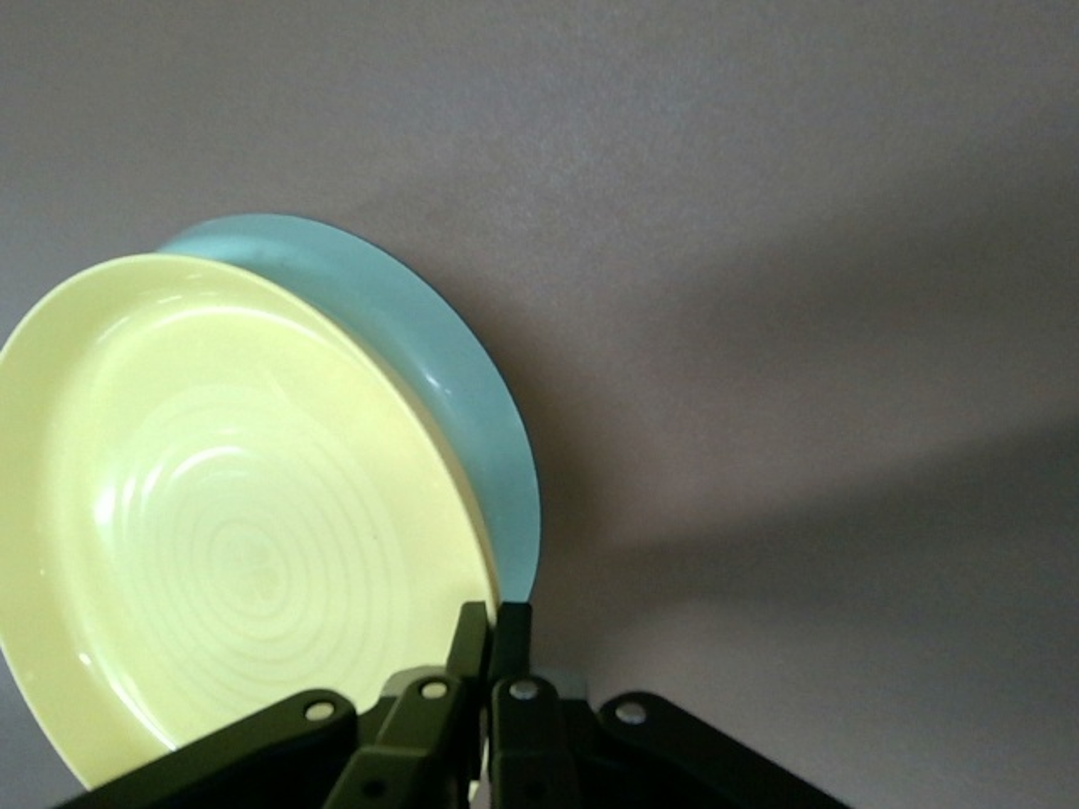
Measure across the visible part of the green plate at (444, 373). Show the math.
Real size ≈ 13.0 cm
Opposite edges: (245, 216), (541, 520)
Size in pixels = sqrt((541 - 245)^2 + (520 - 216)^2) = 424 px
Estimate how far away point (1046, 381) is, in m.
0.146
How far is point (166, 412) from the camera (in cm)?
19.2
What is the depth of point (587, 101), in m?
0.162
